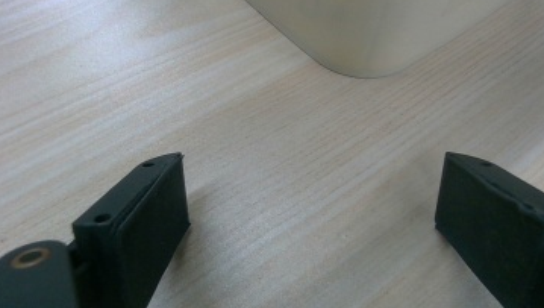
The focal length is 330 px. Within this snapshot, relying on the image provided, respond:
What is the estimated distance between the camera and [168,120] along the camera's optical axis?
0.12 m

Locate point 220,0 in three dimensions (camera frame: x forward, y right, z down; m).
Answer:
(0.155, -0.024, -0.072)

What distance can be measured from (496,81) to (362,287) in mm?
100

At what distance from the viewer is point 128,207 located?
0.221 ft

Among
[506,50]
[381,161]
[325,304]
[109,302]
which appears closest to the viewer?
[109,302]

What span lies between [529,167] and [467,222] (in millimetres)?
58

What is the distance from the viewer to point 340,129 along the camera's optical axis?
12.0 centimetres

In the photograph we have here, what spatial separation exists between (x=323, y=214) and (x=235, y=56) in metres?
0.07

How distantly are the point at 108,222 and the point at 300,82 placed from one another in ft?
0.30

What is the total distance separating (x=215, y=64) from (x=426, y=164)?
90mm

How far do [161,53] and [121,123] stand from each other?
0.118 ft

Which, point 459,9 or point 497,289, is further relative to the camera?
point 459,9

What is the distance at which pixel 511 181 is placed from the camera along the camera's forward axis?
0.226 feet

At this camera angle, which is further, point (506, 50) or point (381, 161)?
point (506, 50)

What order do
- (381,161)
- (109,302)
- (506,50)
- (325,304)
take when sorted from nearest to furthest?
(109,302) < (325,304) < (381,161) < (506,50)

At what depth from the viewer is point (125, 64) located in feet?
0.45

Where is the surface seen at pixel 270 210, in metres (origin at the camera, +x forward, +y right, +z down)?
(0.107, 0.000, 0.018)

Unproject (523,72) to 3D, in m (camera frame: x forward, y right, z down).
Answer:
(0.131, 0.105, -0.034)

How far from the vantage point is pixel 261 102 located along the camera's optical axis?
0.416 feet

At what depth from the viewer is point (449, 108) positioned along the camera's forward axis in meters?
0.12

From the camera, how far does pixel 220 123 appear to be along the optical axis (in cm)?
12.3

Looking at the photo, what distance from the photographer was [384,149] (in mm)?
116

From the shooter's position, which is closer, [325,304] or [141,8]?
[325,304]
